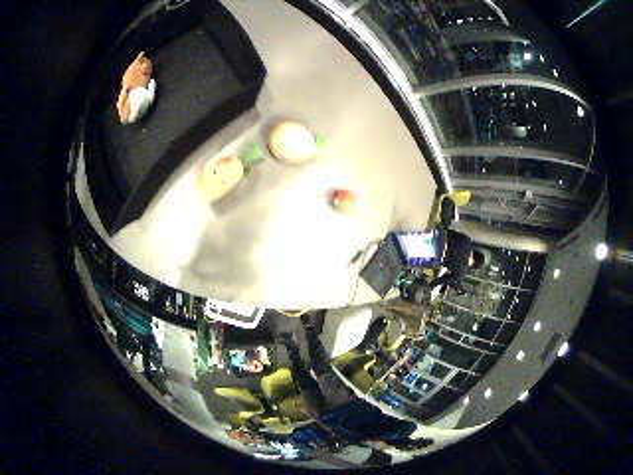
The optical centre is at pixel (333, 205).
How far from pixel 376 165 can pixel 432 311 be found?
3.980 meters

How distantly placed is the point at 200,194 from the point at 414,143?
95.3 centimetres

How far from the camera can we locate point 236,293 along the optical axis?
0.307m

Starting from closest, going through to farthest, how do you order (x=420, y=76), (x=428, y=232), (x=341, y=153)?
(x=341, y=153)
(x=428, y=232)
(x=420, y=76)

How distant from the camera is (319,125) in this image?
1.339 ft

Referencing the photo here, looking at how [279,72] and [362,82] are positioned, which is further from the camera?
[362,82]

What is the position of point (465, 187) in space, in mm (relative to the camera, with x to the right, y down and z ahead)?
(2948, -265, 2655)

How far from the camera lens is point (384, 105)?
0.573 meters

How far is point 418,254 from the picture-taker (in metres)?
0.700

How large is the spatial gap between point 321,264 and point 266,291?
0.196 meters

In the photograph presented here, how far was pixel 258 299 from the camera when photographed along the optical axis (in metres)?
0.344

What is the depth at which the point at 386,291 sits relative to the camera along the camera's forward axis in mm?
752

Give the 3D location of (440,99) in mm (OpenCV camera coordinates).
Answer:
(1796, -1697, 1887)

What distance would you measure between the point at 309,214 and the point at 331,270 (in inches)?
9.03

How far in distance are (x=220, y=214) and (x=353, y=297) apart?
62.1cm

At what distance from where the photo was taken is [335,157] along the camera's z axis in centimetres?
45.6

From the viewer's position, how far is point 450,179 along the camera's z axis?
8.541 feet

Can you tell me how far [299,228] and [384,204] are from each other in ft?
1.317

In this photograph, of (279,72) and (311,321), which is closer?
(279,72)

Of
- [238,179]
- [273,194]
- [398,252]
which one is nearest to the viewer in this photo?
[238,179]

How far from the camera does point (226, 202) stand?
290 mm

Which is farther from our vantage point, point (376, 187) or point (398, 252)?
point (398, 252)

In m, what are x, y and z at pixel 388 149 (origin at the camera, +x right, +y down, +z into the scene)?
(0.234, -0.218, 0.616)
